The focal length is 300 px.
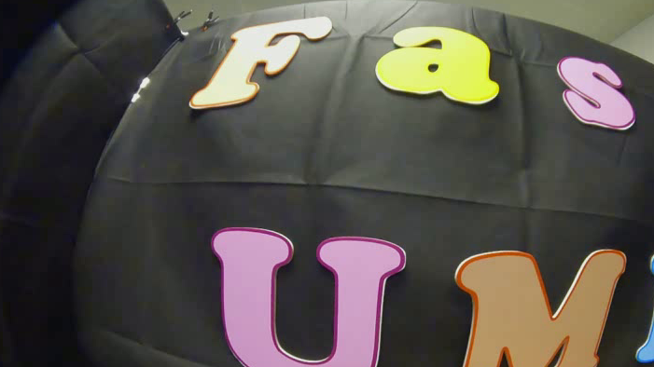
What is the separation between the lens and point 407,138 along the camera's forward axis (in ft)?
1.421

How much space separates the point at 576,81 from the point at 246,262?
28.28 inches

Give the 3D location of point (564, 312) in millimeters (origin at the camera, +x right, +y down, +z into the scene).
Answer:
(336, 202, 281)

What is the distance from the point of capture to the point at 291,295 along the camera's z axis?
0.392 m

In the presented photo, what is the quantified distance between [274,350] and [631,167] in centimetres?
72.1

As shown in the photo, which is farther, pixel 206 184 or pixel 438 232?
pixel 206 184

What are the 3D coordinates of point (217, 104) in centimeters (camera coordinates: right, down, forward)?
(-22.5, -18.4, 54.7)

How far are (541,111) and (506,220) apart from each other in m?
0.255

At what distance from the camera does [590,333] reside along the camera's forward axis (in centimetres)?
26.2

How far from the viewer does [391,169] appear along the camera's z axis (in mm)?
416

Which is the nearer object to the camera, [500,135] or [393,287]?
[393,287]

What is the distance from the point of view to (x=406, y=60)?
0.502 metres

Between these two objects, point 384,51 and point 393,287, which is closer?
point 393,287

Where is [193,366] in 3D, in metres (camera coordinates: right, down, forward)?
(-0.272, 0.341, 0.397)

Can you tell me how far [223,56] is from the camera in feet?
2.036

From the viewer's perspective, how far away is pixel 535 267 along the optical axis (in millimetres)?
291

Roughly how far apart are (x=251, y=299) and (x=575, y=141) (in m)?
0.612

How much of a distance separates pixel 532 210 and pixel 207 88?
66.5 cm

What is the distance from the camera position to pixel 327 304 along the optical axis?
376 mm

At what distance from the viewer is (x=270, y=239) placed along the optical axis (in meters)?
0.415

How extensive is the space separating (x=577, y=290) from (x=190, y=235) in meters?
0.624
